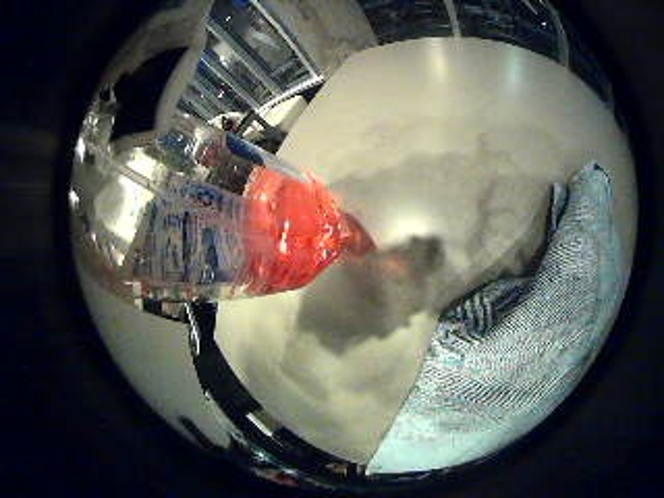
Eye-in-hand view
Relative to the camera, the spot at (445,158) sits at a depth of 14.3 cm.
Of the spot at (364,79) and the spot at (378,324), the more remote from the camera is the spot at (364,79).
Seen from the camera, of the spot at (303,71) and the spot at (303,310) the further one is the spot at (303,71).
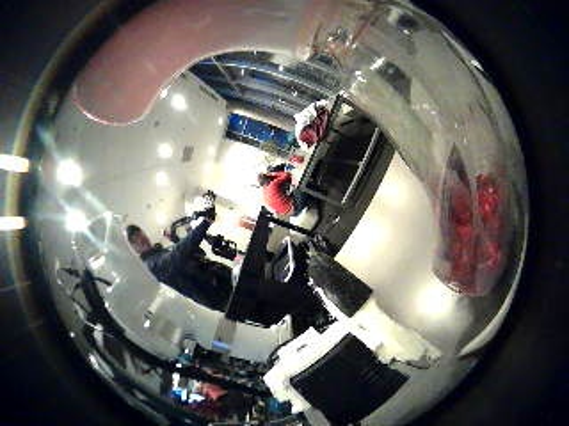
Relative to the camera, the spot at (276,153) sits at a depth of 598.9 cm.
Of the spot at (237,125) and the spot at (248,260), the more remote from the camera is the spot at (237,125).
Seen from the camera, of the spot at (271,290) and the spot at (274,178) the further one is the spot at (274,178).
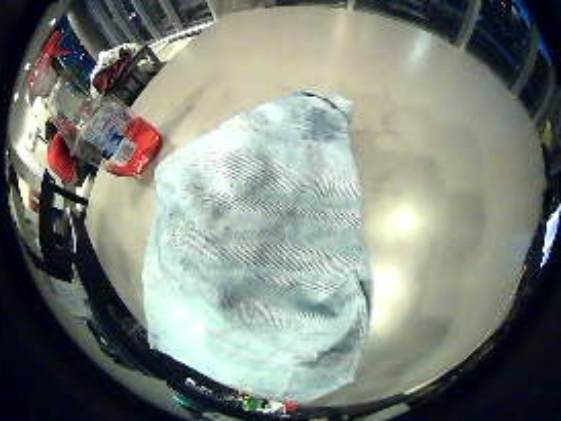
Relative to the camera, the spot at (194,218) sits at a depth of 12.4 cm.
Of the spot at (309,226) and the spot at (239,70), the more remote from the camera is the spot at (239,70).
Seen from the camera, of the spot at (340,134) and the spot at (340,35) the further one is the spot at (340,35).
